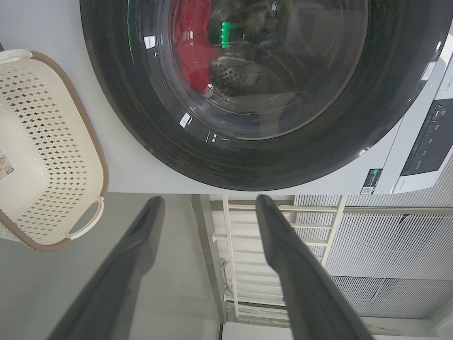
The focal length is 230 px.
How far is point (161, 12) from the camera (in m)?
0.351
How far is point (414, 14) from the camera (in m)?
0.262
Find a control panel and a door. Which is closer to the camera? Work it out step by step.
Control panel: at (435, 137), depth: about 38.1 cm
Door: at (237, 160), depth: about 43.0 cm
Compare the depths: 38.1 < 43.0
Closer to the camera: control panel
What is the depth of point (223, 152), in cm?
43.1
